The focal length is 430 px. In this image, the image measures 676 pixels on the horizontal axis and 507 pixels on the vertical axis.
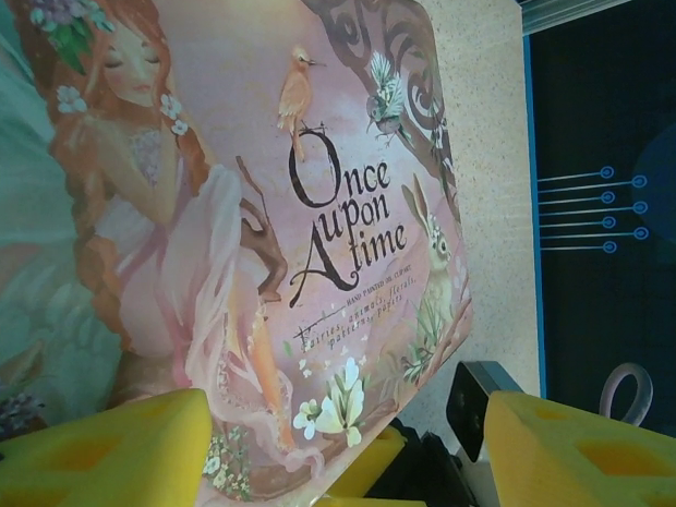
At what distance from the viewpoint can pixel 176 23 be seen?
0.352ft

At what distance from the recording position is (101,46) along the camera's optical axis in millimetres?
94

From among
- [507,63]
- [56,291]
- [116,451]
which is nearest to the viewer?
[116,451]

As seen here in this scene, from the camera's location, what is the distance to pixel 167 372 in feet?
0.34

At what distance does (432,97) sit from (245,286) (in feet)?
0.47

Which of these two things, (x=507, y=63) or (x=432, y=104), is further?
(x=507, y=63)

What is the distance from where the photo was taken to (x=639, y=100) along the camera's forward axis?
585mm

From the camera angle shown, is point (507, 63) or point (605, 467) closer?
point (605, 467)

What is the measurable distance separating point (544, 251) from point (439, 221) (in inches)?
21.48

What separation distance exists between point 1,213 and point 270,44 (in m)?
0.09

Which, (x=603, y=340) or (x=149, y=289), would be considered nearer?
(x=149, y=289)

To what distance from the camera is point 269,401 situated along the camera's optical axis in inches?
5.10

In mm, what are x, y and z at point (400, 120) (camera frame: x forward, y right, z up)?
(189, 28, 59)

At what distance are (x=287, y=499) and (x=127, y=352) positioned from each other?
0.07 metres

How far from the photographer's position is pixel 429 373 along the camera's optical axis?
20.3 cm

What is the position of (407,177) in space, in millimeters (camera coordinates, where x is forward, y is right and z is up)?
(192, 31, 35)

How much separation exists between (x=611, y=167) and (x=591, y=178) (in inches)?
1.13

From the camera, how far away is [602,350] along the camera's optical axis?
63.7 centimetres

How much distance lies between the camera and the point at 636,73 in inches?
22.99

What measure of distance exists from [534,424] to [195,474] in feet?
0.22

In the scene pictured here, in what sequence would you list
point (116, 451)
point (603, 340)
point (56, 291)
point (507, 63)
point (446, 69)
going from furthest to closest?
point (603, 340) → point (507, 63) → point (446, 69) → point (56, 291) → point (116, 451)

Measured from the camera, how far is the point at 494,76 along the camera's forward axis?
52.0cm

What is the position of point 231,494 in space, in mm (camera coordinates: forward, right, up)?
(118, -30, -68)
